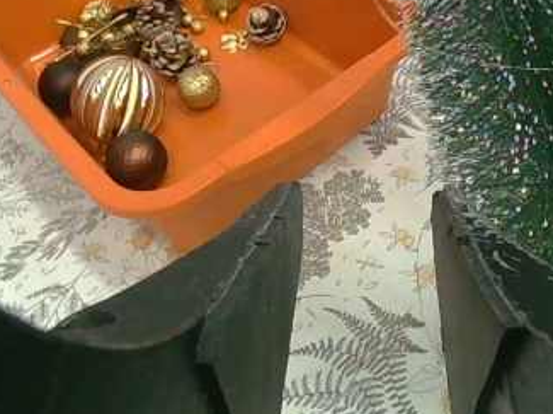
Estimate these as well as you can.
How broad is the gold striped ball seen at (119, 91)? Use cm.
7.4 centimeters

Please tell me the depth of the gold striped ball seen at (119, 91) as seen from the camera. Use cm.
53.7 centimeters

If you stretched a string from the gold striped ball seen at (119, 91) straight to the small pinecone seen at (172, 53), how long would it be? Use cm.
8.5 centimeters

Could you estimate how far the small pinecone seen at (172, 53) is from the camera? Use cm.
61.0 centimeters

